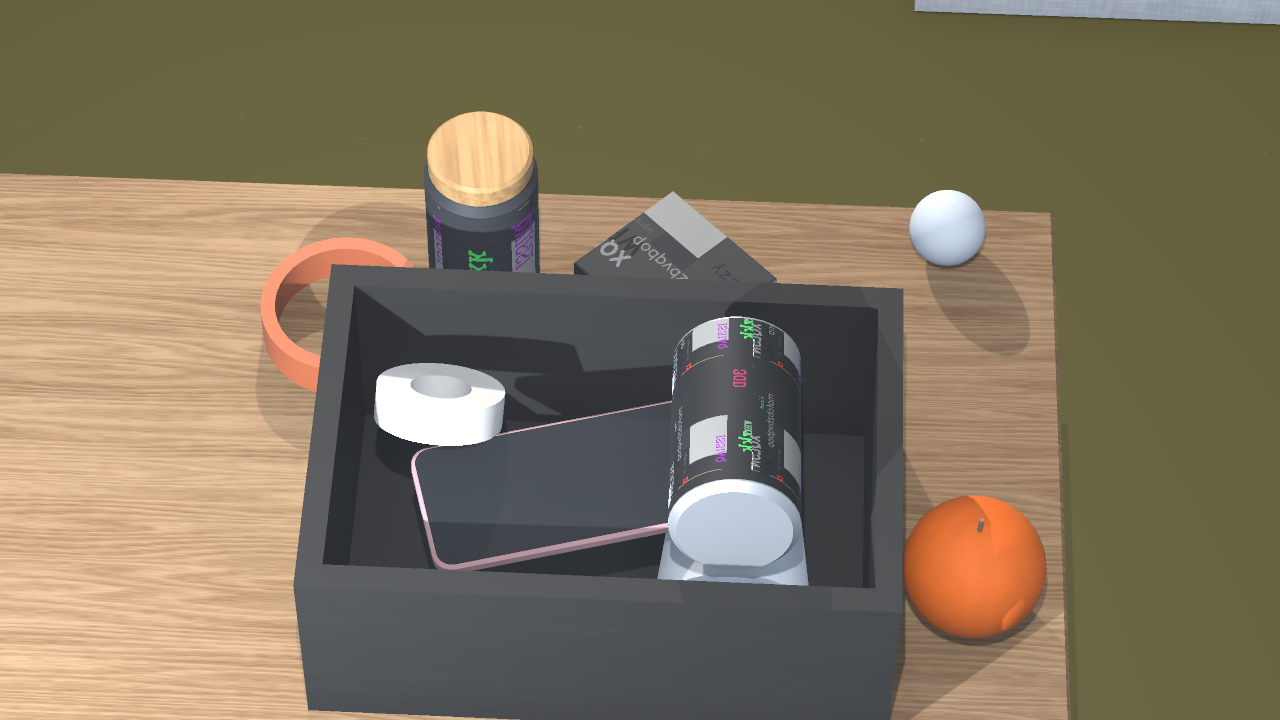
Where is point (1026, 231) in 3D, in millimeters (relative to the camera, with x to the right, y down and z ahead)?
(221, -73, 2102)

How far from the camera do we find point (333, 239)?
81.19 inches

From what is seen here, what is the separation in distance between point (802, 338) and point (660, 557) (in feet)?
0.46

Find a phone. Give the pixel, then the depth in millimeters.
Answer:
(546, 489), 1884 millimeters

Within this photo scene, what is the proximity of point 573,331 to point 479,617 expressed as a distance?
7.50 inches

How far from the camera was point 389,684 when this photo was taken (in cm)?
188.6

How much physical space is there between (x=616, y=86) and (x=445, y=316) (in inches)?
57.54

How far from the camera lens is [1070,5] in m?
3.42

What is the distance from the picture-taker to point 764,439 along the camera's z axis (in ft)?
5.98

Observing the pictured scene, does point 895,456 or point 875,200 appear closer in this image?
point 895,456

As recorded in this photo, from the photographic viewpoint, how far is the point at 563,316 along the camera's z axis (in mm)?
1937

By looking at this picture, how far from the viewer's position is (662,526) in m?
1.88

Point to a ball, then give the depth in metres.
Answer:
[947,227], 2.054 metres

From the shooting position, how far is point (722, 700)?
1.88 meters

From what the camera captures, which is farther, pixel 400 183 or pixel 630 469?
pixel 400 183

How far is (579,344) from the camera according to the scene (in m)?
1.96

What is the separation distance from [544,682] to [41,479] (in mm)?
315

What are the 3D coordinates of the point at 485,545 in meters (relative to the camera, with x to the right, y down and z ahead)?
(-0.078, 0.094, 1.867)
